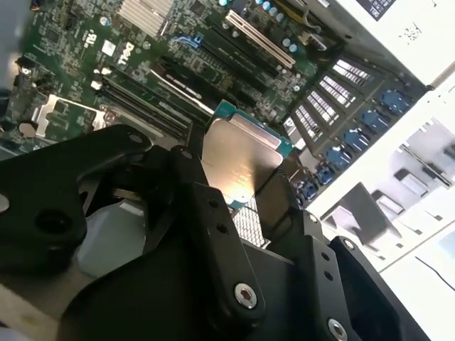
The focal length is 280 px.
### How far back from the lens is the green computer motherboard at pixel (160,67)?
25.3cm.

